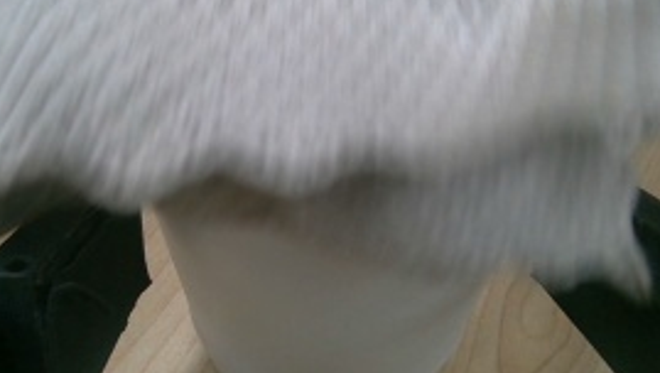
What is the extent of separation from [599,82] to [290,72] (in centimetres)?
3.4

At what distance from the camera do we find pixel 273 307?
0.107 metres

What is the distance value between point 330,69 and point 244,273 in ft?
0.181

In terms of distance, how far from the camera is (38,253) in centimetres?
6.7

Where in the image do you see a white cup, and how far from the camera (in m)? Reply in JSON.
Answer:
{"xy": [322, 352], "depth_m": 0.119}

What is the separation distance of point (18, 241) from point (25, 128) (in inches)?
0.85

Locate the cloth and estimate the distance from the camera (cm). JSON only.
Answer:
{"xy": [305, 40], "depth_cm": 5.7}

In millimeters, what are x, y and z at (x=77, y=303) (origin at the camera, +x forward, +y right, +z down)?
(73, -36, 16)

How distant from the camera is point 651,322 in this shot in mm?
76

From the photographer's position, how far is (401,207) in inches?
2.55

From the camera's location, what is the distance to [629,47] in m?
0.071

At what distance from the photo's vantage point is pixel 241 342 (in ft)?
0.413

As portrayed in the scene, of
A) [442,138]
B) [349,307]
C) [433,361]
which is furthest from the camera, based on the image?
[433,361]

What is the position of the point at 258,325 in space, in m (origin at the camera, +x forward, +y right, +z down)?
(0.115, -0.016, 0.030)

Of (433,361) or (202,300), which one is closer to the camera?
(202,300)

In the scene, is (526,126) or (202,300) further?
(202,300)

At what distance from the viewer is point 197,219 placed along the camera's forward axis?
91 millimetres

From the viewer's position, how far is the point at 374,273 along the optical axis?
0.094 metres

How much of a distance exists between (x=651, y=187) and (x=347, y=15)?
20.1 cm
